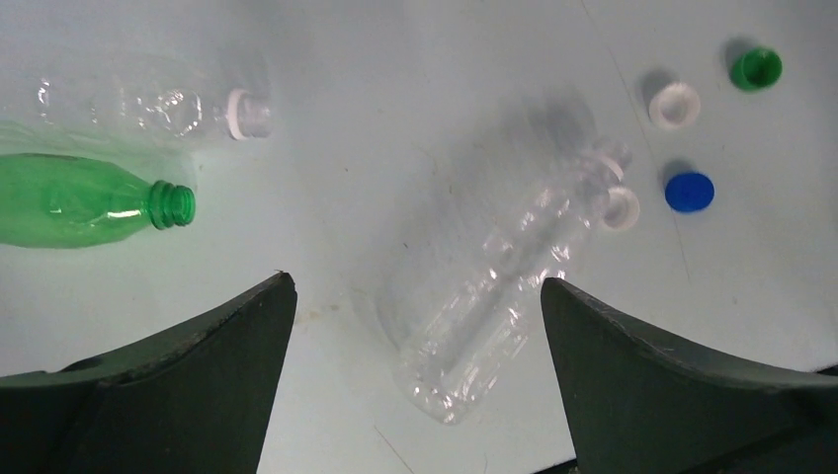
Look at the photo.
Q1. For alignment with the green bottle, would you move the gripper left or right?
A1. left

Q2. Quick one: depth of the white cap near (676, 103)?
A2. ~31.0 centimeters

Q3. What distance along the pointing axis separates the jaws from the green cap near (758, 66)?
A3. ~21.5 centimeters

Q4. how far in front of the tool tip is the blue cap near (691, 192), along the approach
A4. ~14.0 centimeters

Q5. How far do the fingertips need to slide left or right to match up with the green cap near (758, 66)?
A5. 25.4 centimeters right

Q6. what's the side-to-side gap from the fingers to the white cap near (676, 103)
A6. 19.1 centimeters right

